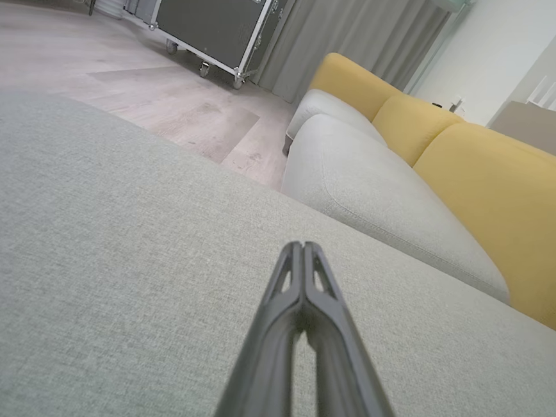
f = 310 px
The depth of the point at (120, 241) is 215 millimeters.
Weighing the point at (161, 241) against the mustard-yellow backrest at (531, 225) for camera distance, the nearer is the point at (161, 241).
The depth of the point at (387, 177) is 871 millimeters.
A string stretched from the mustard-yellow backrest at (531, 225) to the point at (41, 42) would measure 2090 millimeters.
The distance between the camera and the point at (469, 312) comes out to 364 millimeters.
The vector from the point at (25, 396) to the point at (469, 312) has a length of 421 millimeters.
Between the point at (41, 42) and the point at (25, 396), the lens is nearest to the point at (25, 396).
